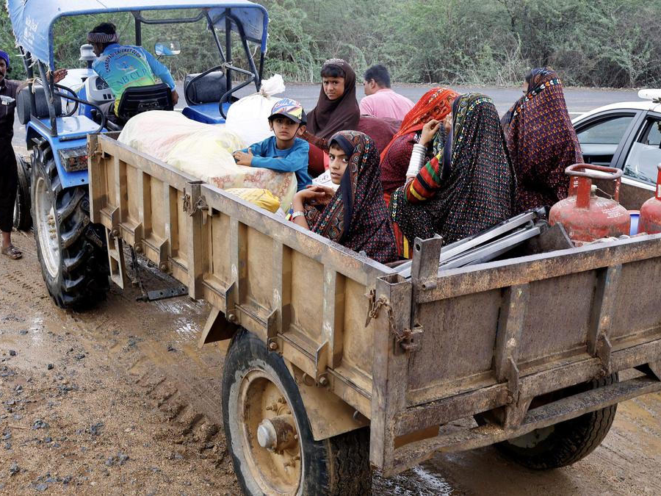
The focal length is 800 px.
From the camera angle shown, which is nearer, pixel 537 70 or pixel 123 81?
pixel 537 70

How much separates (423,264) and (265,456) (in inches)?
63.0

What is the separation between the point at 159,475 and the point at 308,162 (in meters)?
2.05

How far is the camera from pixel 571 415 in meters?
3.08

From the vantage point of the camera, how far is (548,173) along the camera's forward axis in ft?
13.7

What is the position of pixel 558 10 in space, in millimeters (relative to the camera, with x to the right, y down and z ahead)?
(5673, -5901, 19828)

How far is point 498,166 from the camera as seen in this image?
3.74 metres

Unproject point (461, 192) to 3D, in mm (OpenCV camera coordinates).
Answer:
(610, -256, 3714)

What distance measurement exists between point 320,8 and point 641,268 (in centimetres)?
2049

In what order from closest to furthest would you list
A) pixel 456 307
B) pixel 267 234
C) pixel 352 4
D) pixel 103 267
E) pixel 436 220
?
1. pixel 456 307
2. pixel 267 234
3. pixel 436 220
4. pixel 103 267
5. pixel 352 4

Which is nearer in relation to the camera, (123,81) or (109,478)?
(109,478)

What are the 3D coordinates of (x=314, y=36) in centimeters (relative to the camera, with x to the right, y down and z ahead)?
(-43, -582, 2199)

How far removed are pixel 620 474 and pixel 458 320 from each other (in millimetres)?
1988

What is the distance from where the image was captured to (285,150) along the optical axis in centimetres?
462

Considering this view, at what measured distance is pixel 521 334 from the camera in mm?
2848

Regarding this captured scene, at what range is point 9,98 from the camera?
6.84 m

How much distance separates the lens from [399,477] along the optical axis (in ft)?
13.3

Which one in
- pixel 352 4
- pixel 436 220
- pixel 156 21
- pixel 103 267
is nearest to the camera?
pixel 436 220

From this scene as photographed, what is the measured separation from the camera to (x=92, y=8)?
5.39 meters

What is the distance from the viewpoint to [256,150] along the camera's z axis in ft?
15.4

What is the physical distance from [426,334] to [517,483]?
5.93 ft

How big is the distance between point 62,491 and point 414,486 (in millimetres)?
1692

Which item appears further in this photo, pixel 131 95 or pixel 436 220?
pixel 131 95
